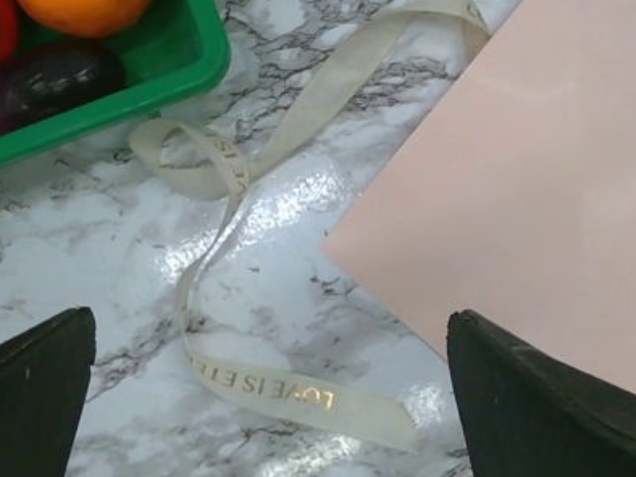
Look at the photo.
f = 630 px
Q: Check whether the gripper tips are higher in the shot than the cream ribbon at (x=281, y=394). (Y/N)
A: Y
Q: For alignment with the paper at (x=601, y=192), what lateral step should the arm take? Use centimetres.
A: right: 17 centimetres
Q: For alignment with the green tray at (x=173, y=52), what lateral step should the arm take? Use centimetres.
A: left: 6 centimetres
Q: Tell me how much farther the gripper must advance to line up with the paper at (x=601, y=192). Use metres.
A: roughly 0.15 metres
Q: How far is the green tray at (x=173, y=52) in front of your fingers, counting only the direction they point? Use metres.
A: roughly 0.22 metres
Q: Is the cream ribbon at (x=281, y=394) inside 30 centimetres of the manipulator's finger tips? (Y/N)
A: Y
